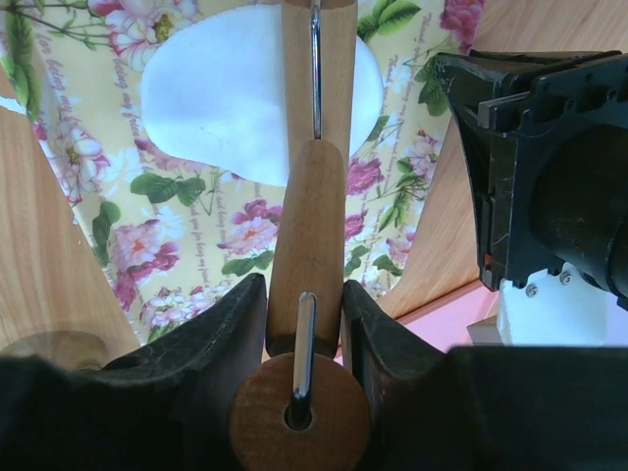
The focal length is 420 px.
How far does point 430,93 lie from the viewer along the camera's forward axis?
0.832ft

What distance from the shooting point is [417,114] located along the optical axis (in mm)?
264

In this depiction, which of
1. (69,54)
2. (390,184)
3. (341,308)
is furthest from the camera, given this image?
(390,184)

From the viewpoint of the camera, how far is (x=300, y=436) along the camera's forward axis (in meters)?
0.084

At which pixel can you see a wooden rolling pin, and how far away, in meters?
(317, 195), 0.160 meters

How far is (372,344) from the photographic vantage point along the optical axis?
0.089 meters

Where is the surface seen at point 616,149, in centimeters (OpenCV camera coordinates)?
(10.8, -3.1, 14.7)

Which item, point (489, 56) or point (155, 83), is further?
point (489, 56)

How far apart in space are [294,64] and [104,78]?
0.079 meters

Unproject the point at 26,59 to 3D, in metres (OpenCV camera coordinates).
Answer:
(-0.103, -0.063, 0.150)

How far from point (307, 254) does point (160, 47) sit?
0.108 metres

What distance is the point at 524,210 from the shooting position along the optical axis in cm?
17.3

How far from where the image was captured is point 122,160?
20.0 centimetres

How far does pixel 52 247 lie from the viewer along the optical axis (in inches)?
8.55

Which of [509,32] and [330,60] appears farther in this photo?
[509,32]

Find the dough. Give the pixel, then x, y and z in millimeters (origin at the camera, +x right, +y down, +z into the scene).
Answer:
(211,98), at (-47, -63, 194)

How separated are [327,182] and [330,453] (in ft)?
0.348

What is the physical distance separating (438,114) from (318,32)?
0.380 feet

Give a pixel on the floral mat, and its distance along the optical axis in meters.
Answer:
[103, 195], 0.209 meters

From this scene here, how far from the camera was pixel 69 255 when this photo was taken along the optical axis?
22.5 cm
